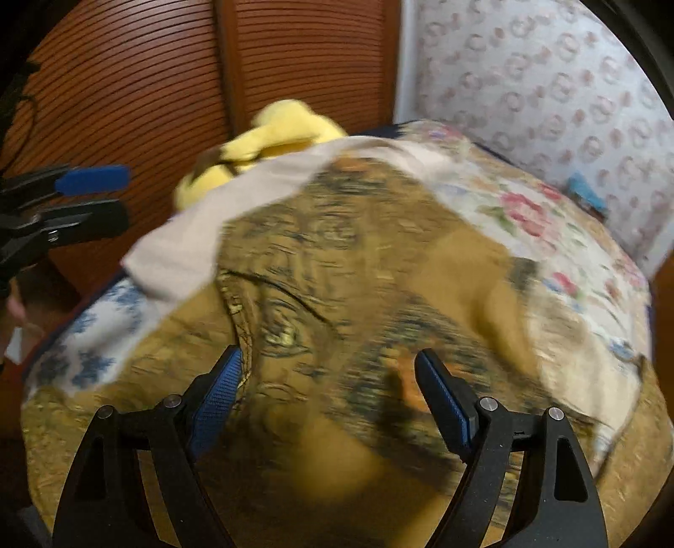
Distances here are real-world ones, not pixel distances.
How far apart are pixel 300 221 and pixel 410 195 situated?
85 millimetres

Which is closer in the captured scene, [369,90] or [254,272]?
[254,272]

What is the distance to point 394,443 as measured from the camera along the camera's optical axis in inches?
4.20

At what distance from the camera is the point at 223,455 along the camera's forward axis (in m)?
0.098

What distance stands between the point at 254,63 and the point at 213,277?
2.319 feet

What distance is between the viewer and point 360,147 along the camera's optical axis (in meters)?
0.222

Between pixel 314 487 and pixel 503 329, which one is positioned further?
pixel 503 329

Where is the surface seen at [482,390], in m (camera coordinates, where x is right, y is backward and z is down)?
(0.087, -0.120, 0.063)

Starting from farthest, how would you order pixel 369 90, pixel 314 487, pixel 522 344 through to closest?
pixel 369 90
pixel 522 344
pixel 314 487

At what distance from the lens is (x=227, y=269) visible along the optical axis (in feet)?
0.468

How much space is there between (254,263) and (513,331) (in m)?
0.170

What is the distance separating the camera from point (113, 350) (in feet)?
0.465

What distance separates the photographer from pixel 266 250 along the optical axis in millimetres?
148

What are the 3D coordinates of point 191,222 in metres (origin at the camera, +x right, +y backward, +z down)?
(-0.111, -0.183, -0.045)

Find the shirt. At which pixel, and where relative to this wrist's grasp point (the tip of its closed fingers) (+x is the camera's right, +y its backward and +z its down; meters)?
(344,261), offset (0.008, -0.027, -0.047)

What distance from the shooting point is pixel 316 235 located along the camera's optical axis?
154 millimetres

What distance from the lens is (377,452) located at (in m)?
0.104

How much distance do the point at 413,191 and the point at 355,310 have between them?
3.99 inches
